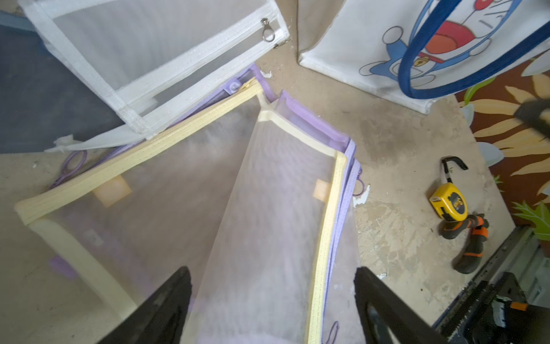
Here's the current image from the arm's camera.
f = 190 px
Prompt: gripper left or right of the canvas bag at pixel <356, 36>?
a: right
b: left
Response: b: left

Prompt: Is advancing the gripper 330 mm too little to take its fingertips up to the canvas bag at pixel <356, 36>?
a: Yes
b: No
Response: b: No

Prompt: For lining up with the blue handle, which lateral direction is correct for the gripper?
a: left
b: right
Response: b: right

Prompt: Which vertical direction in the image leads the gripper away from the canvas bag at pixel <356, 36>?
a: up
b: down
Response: b: down

